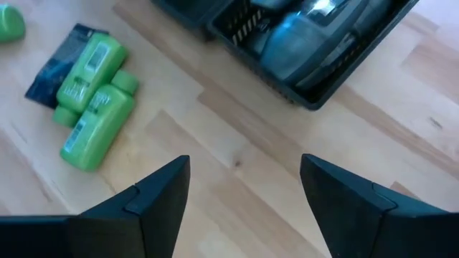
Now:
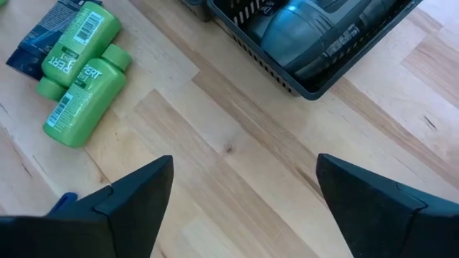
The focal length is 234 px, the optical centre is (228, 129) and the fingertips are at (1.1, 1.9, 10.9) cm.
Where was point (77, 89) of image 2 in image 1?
[90, 115]
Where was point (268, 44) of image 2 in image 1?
[267, 59]
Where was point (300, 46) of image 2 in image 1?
[298, 59]
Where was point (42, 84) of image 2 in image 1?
[58, 112]
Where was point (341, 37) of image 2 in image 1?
[338, 47]
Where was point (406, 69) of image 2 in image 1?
[406, 72]
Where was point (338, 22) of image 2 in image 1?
[332, 34]
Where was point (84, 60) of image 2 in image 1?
[94, 87]
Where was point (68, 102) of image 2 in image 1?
[82, 128]
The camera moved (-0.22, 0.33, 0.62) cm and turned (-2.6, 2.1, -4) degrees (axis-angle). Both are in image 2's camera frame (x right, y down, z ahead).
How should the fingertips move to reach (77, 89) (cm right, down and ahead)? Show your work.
In image 1: (90, 115)
Lens distortion: small
Without the rotation = (90, 115) rotated by (2.6, -2.1, 4) degrees = (79, 94)
Parallax in y = 94 − 89 = 5 px, too small to triangulate
Depth ≈ 20.2 cm
Right of the camera ≈ -13.2 cm
Down from the camera ≈ -3.5 cm
From the fingertips = (right, down, depth) − fingertips = (-13.2, -3.5, 20.2) − (1.1, 1.9, 10.9) = (-14.3, -5.4, 9.3) cm
Would the fingertips close on that exact spot? no
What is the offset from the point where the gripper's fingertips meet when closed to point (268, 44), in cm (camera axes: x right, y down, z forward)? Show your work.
In image 1: (267, 59)
Lens distortion: small
Without the rotation = (267, 59) rotated by (2.6, -2.1, 4) degrees = (264, 50)
Parallax in y = 50 − 44 = 6 px, too small to triangulate
Depth ≈ 16.4 cm
Right of the camera = (x − centre x) × depth ÷ focal length = (268 − 228) × 16.4 ÷ 234 = 2.8 cm
Down from the camera = (y − centre y) × depth ÷ focal length = (44 − 129) × 16.4 ÷ 234 = -6.0 cm
From the fingertips = (right, down, depth) − fingertips = (2.8, -6.0, 16.4) − (1.1, 1.9, 10.9) = (1.7, -7.9, 5.5) cm
Would the fingertips close on that exact spot? no
